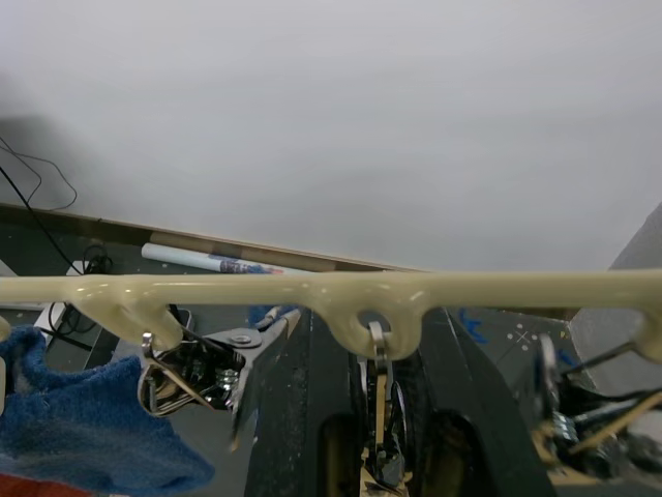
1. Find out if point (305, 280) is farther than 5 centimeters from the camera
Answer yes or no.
yes
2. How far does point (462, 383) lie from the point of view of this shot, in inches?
2.6
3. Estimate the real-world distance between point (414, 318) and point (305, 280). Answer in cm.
1.9
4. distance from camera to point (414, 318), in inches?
2.6
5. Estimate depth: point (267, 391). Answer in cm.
6.4
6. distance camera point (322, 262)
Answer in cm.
113.1
